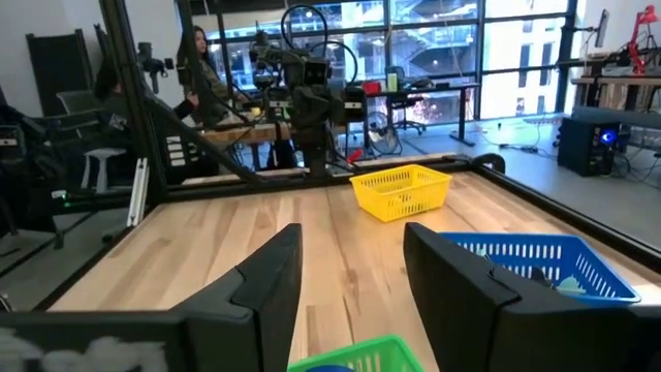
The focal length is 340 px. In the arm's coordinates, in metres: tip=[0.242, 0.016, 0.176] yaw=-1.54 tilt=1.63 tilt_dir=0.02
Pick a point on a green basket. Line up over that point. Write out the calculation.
Green basket: pixel (382, 354)
Going straight down, the gripper lands: below the picture
Gap right in the picture ≈ 0.012 m
Gap up in the picture ≈ 0.100 m
Picture right, in the arm's axes = (cos(yaw), sin(yaw)) = (cos(-1.54), sin(-1.54)) = (0.031, -1.000)
Picture up, in the arm's axes = (-sin(yaw), cos(yaw)) = (1.000, 0.031)
Move = gap right × picture right + gap up × picture up = 0.012 × (0.031, -1.000) + 0.100 × (1.000, 0.031) = (0.100, -0.009) m
Goal = tip + move = (0.242, 0.016) + (0.100, -0.009) = (0.342, 0.007) m
Distance to move = √(0.100² + (-0.009)²) = 0.100 m
Already lined up (within 0.02 m)? 0.100 ≥ 0.02, so no
